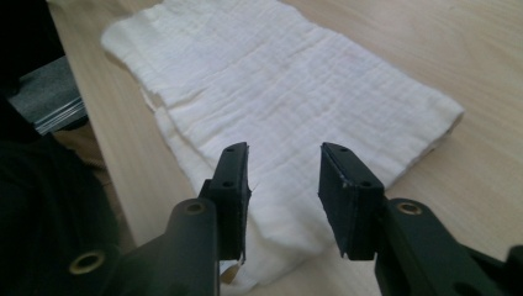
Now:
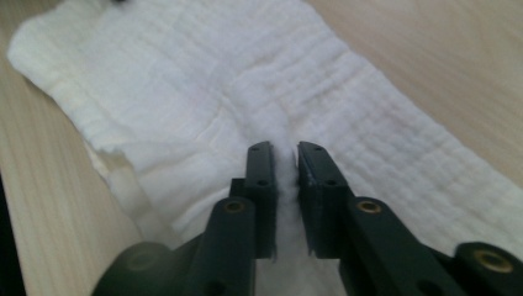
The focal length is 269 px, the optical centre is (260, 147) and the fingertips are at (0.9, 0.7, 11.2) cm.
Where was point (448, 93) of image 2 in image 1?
[444, 87]
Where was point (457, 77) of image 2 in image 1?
[449, 75]
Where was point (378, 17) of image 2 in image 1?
[383, 39]
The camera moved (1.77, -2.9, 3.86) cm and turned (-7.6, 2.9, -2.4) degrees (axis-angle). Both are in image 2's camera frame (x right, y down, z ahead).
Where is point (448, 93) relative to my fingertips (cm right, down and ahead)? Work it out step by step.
Same point in image 1: (444, 87)
Lens distortion: small
Corrected for the turn = (444, 87) rotated by (7.6, -2.9, 2.4) degrees = (434, 59)
Disparity in y = 59 - 93 = -34 px
Pixels from centre = 59 - 147 = -88 px
Depth = (focal length × move down - pixels from centre × move ahead) / disparity = (269 × (-2.9) - (-88) × 3.86) / (-34) = (-780.1 - (-339.68)) / (-34) = -440.42 / (-34) = 13.0 cm
Right of the camera = (x - centre x) × depth / focal length = (448 - 260) × 13.0 / 269 = 9.1 cm
Down from the camera = (y - centre y) × depth / focal length = (93 - 147) × 13.0 / 269 = -2.6 cm
Offset = (right, down, depth) - fingertips = (9.1, -2.6, 13.0) - (0.9, 0.7, 11.2) = (8.2, -3.3, 1.8) cm
Between the fingers? no
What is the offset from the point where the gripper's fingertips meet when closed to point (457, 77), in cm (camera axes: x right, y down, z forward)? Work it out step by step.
Same point in image 1: (449, 75)
Lens distortion: small
Corrected for the turn = (449, 75) rotated by (7.6, -2.9, 2.4) degrees = (440, 46)
Disparity in y = 46 - 77 = -31 px
Pixels from centre = 46 - 147 = -101 px
Depth = (focal length × move down - pixels from centre × move ahead) / disparity = (269 × (-2.9) - (-101) × 3.86) / (-31) = (-780.1 - (-389.86)) / (-31) = -390.24 / (-31) = 12.6 cm
Right of the camera = (x - centre x) × depth / focal length = (457 - 260) × 12.6 / 269 = 9.2 cm
Down from the camera = (y - centre y) × depth / focal length = (77 - 147) × 12.6 / 269 = -3.3 cm
Offset = (right, down, depth) - fingertips = (9.2, -3.3, 12.6) - (0.9, 0.7, 11.2) = (8.3, -4.0, 1.4) cm
Between the fingers? no
